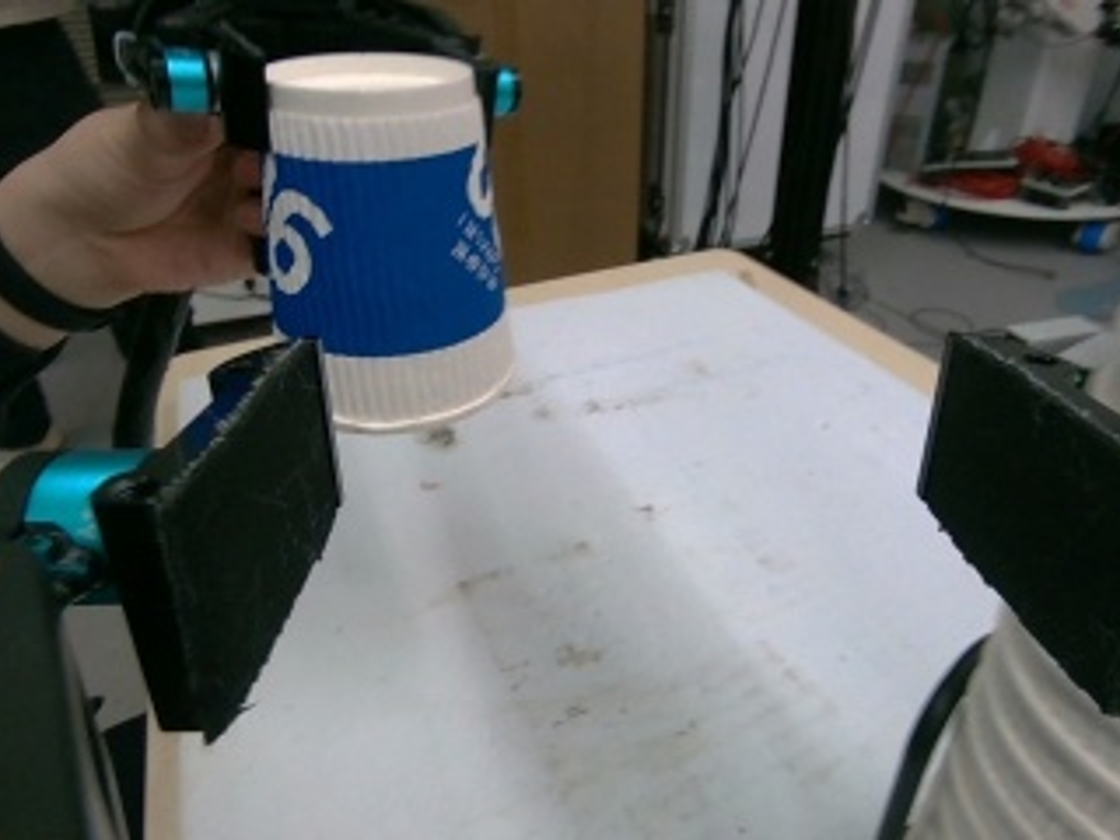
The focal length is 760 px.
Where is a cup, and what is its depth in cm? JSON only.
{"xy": [383, 225], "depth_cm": 19.6}
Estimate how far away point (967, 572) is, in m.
0.405
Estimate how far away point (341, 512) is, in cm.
45.9
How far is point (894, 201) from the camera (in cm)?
303.8
